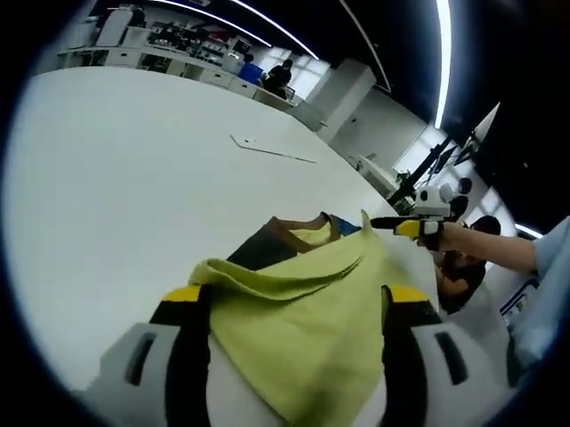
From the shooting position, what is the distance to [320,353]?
12.7cm

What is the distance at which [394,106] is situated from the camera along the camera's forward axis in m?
3.887

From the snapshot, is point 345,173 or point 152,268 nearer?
point 152,268

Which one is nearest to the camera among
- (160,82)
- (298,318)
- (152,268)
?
(152,268)

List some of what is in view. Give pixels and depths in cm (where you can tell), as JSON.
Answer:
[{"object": "yellow-green garment", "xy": [307, 347], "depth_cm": 12.8}, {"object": "light blue sleeve", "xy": [553, 248]}, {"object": "white table", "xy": [134, 196], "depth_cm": 13.6}]

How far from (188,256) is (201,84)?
79.5 centimetres

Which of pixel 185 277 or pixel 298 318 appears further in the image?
pixel 298 318

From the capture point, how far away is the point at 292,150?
1.679 feet

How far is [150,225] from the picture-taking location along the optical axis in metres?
0.130

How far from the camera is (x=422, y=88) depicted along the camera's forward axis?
2640 mm

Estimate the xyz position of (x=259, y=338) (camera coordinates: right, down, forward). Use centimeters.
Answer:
(-2.5, 9.7, 11.5)

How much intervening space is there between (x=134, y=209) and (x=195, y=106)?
1.243ft

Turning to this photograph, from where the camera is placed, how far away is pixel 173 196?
169mm

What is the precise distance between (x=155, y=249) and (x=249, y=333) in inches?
3.93

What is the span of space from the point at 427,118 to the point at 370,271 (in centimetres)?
518.5

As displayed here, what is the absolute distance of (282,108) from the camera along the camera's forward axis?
262.9 cm

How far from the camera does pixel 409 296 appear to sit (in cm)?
8.3

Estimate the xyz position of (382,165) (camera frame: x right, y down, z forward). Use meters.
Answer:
(2.253, -1.102, 4.273)
